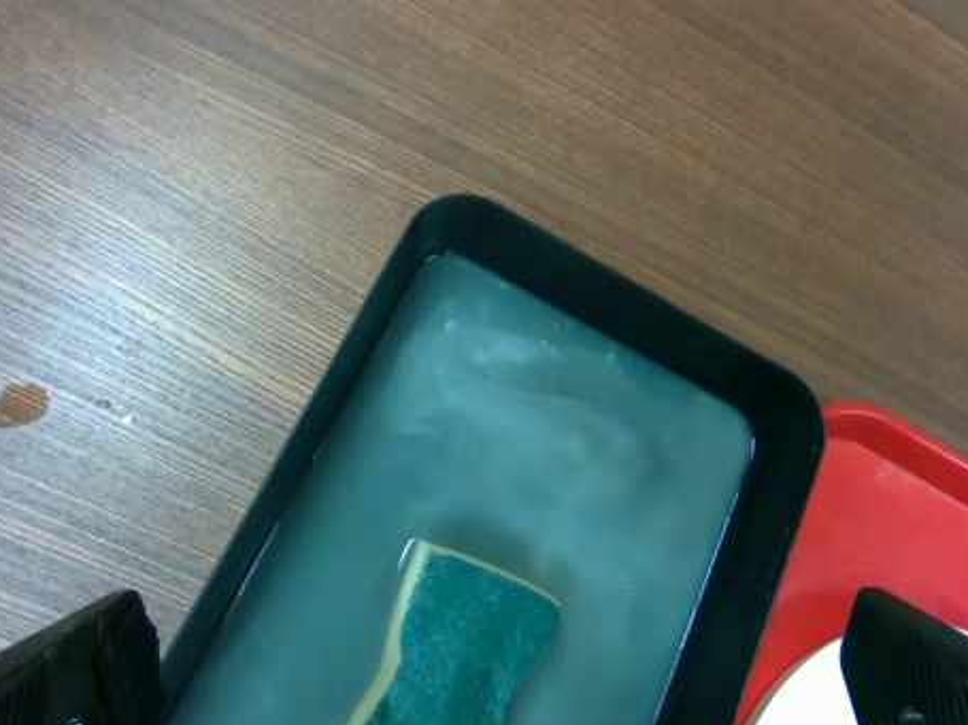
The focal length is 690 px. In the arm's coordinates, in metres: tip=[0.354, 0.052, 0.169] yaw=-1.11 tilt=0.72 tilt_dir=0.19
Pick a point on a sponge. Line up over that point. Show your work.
Sponge: pixel (456, 636)
Going straight down, the gripper lands at: (390, 577)
Offset right in the image ≈ 0.021 m
Offset up in the image ≈ -0.018 m
Image right, in the arm's axes = (cos(yaw), sin(yaw)) = (cos(-1.11), sin(-1.11)) = (0.445, -0.896)
Image up, in the arm's axes = (-sin(yaw), cos(yaw)) = (0.896, 0.445)
Move = offset right * image right + offset up * image up = 0.021 * (0.445, -0.896) + (-0.018) * (0.896, 0.445) = (-0.007, -0.027) m
Target = tip + move = (0.354, 0.052) + (-0.007, -0.027) = (0.347, 0.025) m
Length of the move = sqrt((-0.007)^2 + (-0.027)^2) = 0.028 m
Lined up to begin with (within 0.02 m)? 0.028 >= 0.02, so no
